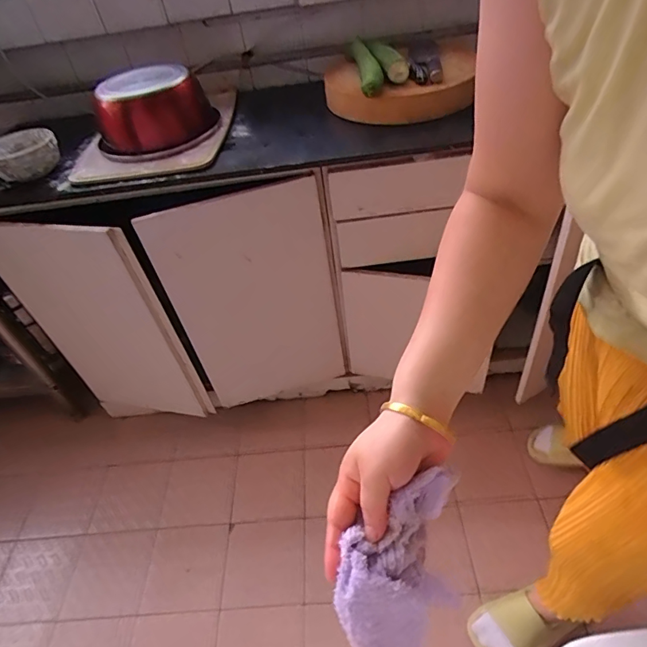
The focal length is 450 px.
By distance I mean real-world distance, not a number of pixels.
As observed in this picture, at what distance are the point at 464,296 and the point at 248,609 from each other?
989mm

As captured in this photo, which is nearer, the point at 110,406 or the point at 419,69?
the point at 419,69

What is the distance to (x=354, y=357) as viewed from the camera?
131.5 cm

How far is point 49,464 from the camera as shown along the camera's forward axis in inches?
53.40

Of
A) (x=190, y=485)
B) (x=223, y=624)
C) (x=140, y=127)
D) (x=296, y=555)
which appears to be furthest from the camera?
(x=190, y=485)

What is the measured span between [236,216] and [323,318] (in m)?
0.42

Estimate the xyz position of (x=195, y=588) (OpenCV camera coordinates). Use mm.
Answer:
(-305, 630, 1080)

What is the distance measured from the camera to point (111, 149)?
0.95m

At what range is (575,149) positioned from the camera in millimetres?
266

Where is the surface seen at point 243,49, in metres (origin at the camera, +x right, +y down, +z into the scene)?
(-0.209, -0.715, 1.182)

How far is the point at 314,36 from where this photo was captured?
1.13m

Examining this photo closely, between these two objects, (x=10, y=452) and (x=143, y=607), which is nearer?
(x=143, y=607)

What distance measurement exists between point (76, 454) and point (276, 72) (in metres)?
1.24

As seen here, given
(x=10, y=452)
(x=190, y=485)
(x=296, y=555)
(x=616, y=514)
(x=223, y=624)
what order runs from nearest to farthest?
1. (x=616, y=514)
2. (x=223, y=624)
3. (x=296, y=555)
4. (x=190, y=485)
5. (x=10, y=452)

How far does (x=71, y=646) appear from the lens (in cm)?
101.3

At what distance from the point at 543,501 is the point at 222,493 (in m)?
0.84

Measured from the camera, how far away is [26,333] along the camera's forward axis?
1.27 meters

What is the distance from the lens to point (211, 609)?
104.3cm

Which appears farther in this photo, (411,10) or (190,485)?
(190,485)

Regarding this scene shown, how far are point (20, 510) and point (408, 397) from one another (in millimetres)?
1351

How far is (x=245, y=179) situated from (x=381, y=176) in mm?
285

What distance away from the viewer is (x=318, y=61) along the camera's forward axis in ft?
3.84

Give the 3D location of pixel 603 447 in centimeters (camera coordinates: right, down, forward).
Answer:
(28.8, 12.8, 46.7)
